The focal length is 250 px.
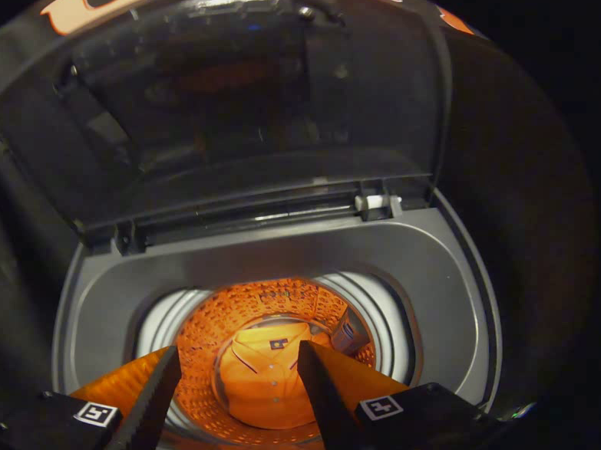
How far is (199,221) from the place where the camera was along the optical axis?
22.7 centimetres

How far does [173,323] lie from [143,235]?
0.11 meters

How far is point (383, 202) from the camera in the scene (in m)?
0.22

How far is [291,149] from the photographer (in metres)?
0.21

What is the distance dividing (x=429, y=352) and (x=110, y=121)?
1.184 ft

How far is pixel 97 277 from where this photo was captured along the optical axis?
0.590 ft

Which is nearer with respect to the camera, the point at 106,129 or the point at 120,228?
the point at 106,129

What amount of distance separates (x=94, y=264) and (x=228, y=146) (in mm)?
192

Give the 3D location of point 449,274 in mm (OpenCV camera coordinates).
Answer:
(129, 41, 182)

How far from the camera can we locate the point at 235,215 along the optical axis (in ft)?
0.75

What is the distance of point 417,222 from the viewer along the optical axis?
212mm

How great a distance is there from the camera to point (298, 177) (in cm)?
22.5

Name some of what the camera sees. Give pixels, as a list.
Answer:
- top-loading washing machine (276, 261)
- drum (230, 311)
- orange shirt (265, 380)
- dark see-through lid (230, 112)

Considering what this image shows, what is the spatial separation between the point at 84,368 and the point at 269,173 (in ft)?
0.89

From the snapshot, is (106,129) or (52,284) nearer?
(106,129)

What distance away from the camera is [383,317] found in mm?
239

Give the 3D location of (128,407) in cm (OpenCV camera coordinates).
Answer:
(-5.9, 7.8, 5.2)
